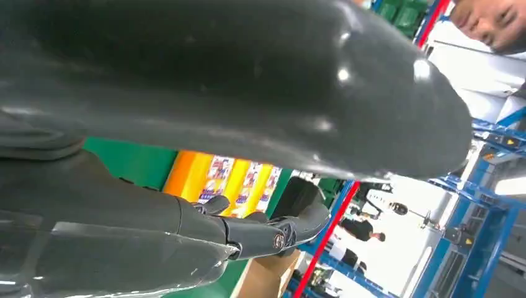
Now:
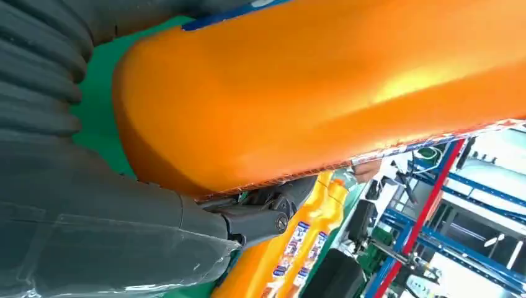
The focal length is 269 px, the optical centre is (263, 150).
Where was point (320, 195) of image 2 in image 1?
hidden
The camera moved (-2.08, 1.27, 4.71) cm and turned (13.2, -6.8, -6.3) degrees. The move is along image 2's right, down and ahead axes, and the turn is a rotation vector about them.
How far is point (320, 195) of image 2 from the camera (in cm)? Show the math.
Same point in image 1: hidden, so can't triangulate
Depth ~ 39.3 cm
